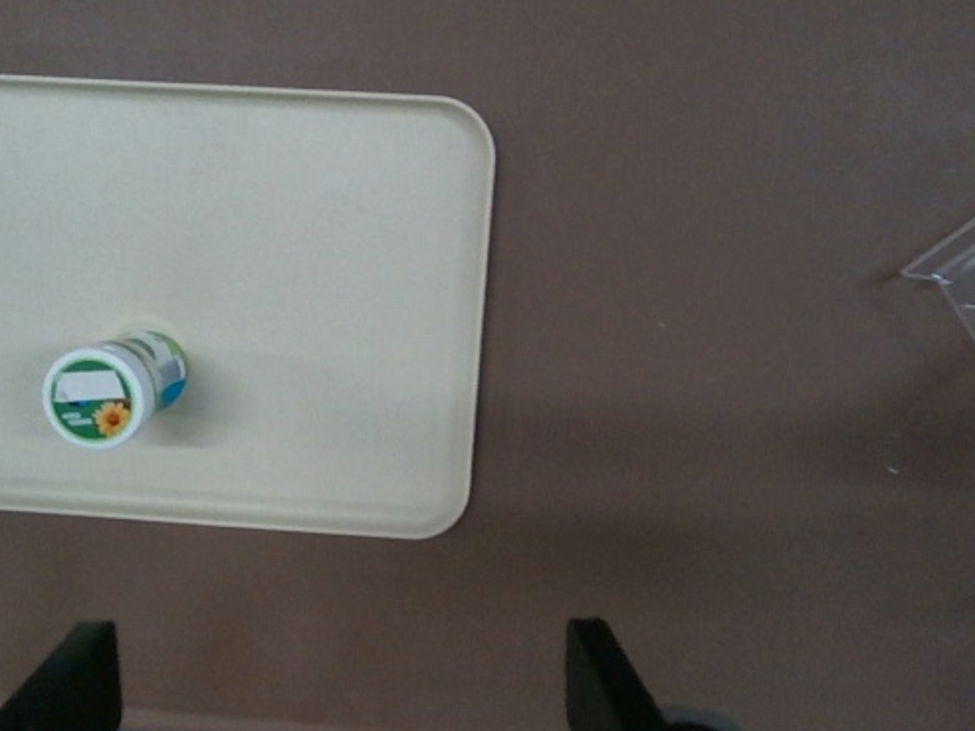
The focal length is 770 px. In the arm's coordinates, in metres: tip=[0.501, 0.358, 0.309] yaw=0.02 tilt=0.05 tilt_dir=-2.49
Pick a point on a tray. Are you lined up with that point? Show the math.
Tray: at (325, 222)
Spot straight below the gripper: (401, 365)
Gap right in the picture ≈ -0.043 m
Gap up in the picture ≈ 0.088 m
Picture right, in the arm's axes = (cos(yaw), sin(yaw)) = (cos(0.02), sin(0.02)) = (1.000, 0.020)
Picture up, in the arm's axes = (-sin(yaw), cos(yaw)) = (-0.020, 1.000)
Move = gap right × picture right + gap up × picture up = -0.043 × (1.000, 0.020) + 0.088 × (-0.020, 1.000) = (-0.045, 0.087) m
Goal = tip + move = (0.501, 0.358) + (-0.045, 0.087) = (0.456, 0.445) m
Length of the move = √((-0.045)² + 0.087²) = 0.098 m
Lined up (within 0.02 m)? 0.098 ≥ 0.02, so no
